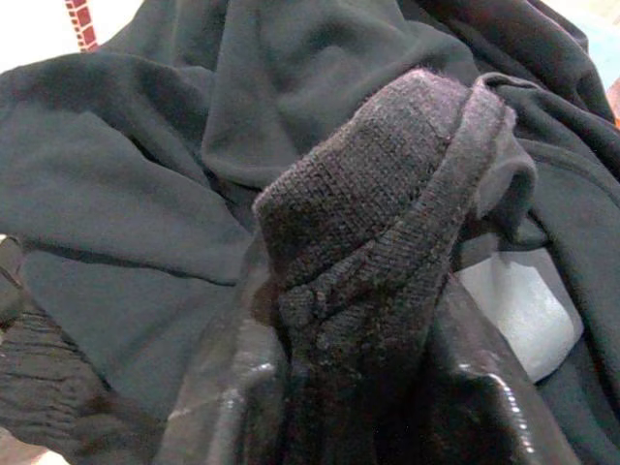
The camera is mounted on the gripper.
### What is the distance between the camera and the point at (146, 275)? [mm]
roughly 113 mm

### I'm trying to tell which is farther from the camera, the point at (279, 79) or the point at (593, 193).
the point at (279, 79)

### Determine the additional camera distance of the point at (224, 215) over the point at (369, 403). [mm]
roughly 65 mm

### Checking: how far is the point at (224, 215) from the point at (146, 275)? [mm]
roughly 29 mm

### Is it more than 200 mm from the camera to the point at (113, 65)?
nope

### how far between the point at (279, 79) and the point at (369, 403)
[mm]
roughly 117 mm

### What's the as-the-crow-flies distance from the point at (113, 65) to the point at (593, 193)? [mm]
roughly 155 mm

